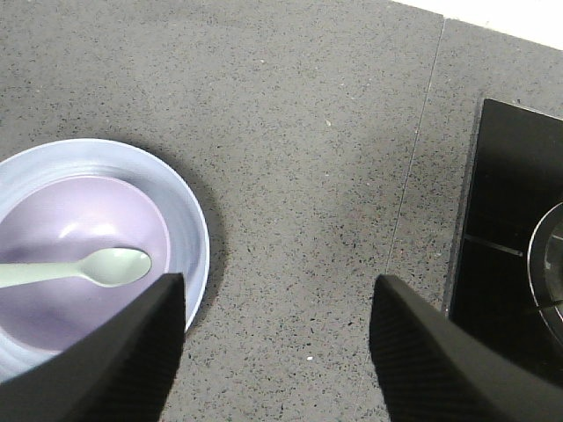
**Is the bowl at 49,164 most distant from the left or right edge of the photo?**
Right.

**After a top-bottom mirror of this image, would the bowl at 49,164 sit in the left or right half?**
Left.

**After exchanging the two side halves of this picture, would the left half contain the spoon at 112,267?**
No.

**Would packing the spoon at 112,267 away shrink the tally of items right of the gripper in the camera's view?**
No.

